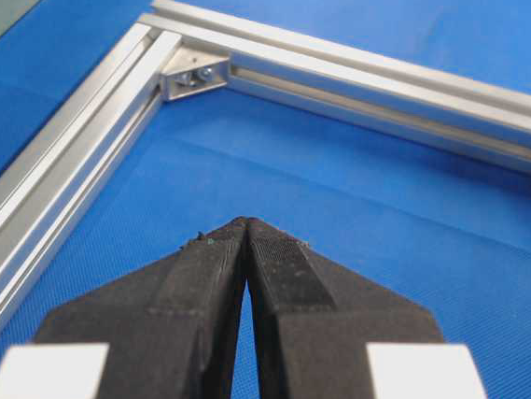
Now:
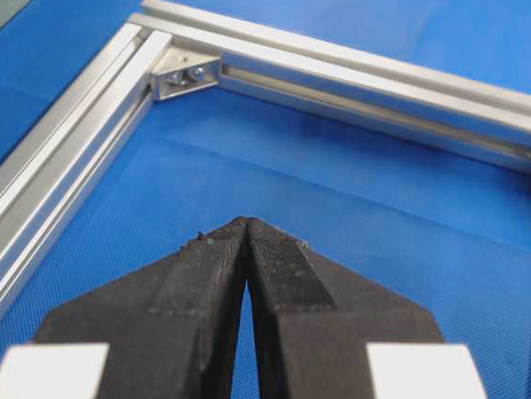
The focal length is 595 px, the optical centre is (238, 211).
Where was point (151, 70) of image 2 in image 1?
[161, 70]
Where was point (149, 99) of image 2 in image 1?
[158, 99]
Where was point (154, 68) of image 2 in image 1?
[163, 69]
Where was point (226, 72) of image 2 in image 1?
[234, 73]
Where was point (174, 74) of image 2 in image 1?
[184, 74]
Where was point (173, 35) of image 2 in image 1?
[182, 35]
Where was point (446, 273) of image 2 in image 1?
[454, 275]
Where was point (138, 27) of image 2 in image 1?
[148, 27]
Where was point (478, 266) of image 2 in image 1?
[485, 268]
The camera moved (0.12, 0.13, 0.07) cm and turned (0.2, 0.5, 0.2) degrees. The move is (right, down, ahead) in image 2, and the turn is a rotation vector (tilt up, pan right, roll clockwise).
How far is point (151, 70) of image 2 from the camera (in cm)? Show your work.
In image 1: (161, 70)
Lens distortion: small
Without the rotation = (161, 70) rotated by (-0.2, -0.5, -0.2) degrees = (155, 72)
Disparity in x = 155 - 151 = 4 px, too small to triangulate
Depth by eye: about 32.0 cm
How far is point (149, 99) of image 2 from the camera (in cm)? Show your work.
In image 1: (158, 99)
Lens distortion: small
Without the rotation = (158, 99) rotated by (-0.2, -0.5, -0.2) degrees = (152, 101)
Disparity in x = 152 - 149 = 3 px, too small to triangulate
Depth by eye: about 32.5 cm
